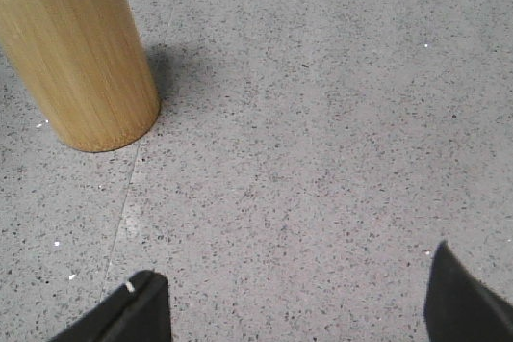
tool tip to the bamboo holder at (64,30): 22 cm
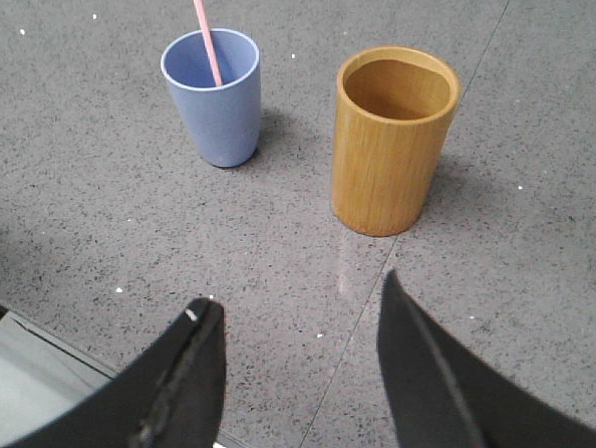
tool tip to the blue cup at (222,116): 30 cm
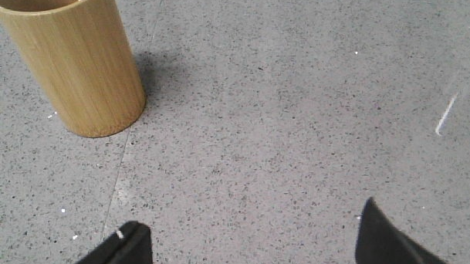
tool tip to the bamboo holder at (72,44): 22 cm
